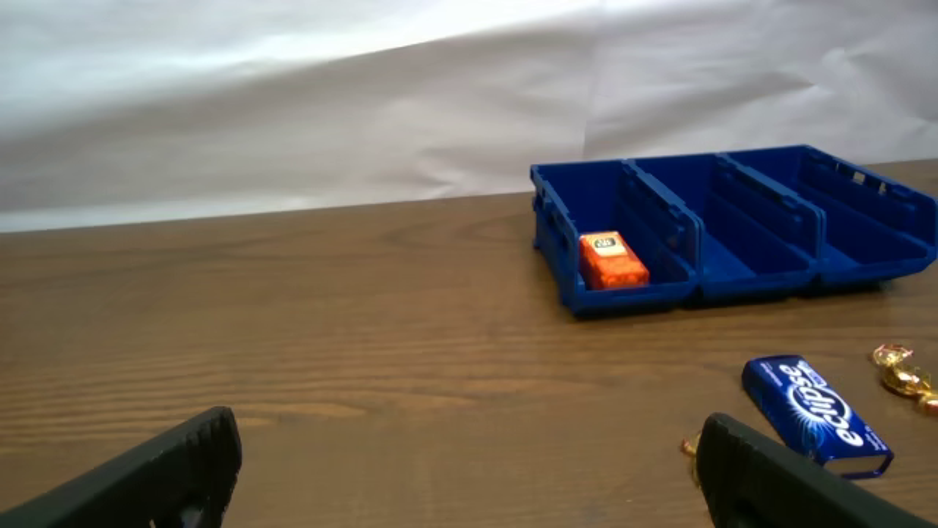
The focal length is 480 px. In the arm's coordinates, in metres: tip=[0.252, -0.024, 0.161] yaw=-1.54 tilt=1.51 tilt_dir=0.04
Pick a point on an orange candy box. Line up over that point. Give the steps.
Orange candy box: pixel (613, 263)
Spot straight below the gripper: below the picture
Offset right in the picture ≈ 0.104 m
Offset up in the picture ≈ 0.279 m
Picture right, in the arm's axes = (cos(yaw), sin(yaw)) = (cos(-1.54), sin(-1.54)) = (0.031, -1.000)
Picture up, in the arm's axes = (-sin(yaw), cos(yaw)) = (1.000, 0.031)
Move = offset right × picture right + offset up × picture up = 0.104 × (0.031, -1.000) + 0.279 × (1.000, 0.031) = (0.282, -0.095) m
Target = tip + move = (0.252, -0.024) + (0.282, -0.095) = (0.534, -0.119) m
Distance to move = √(0.282² + (-0.095)²) = 0.298 m
Lined up before moving (within 0.02 m)? 0.298 ≥ 0.02, so no
